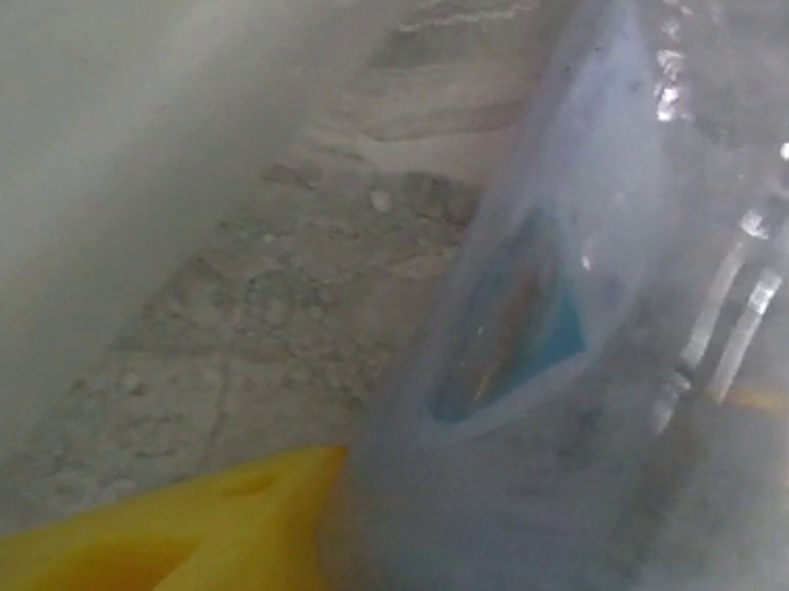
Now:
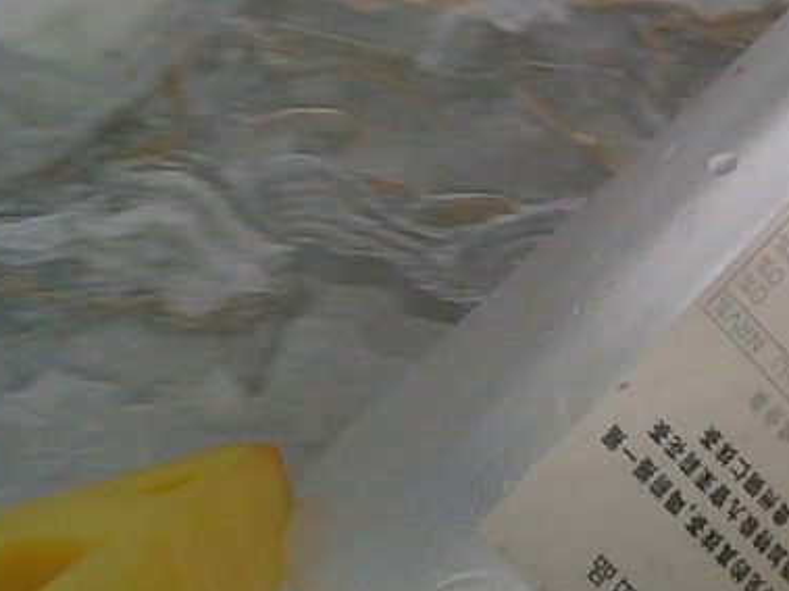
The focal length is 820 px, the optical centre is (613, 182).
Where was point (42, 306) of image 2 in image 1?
out of view
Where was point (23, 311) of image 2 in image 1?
out of view
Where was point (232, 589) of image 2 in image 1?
on the gripper
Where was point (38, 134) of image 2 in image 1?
out of view
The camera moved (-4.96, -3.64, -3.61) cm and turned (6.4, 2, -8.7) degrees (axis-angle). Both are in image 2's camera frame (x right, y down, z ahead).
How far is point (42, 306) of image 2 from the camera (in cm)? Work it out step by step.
Same point in image 1: out of view, so can't triangulate
Depth by eye: about 11.9 cm
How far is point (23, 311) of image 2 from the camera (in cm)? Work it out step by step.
Same point in image 1: out of view, so can't triangulate
Depth by eye: about 11.8 cm
